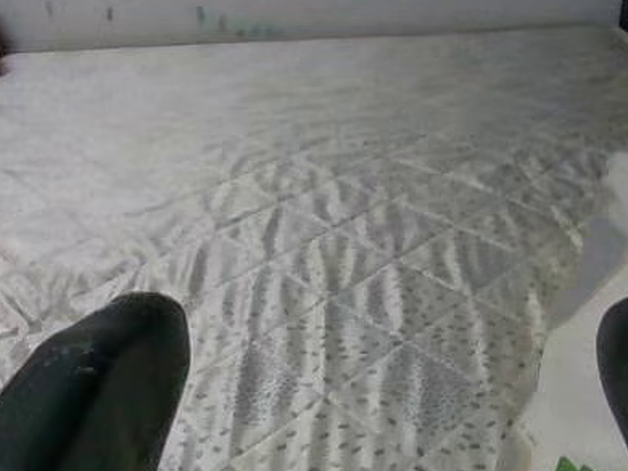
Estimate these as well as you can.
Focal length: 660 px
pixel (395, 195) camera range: 32 inches
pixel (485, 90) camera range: 41 inches
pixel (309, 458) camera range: 19 inches
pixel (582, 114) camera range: 37 inches
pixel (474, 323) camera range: 24 inches
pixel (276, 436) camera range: 20 inches
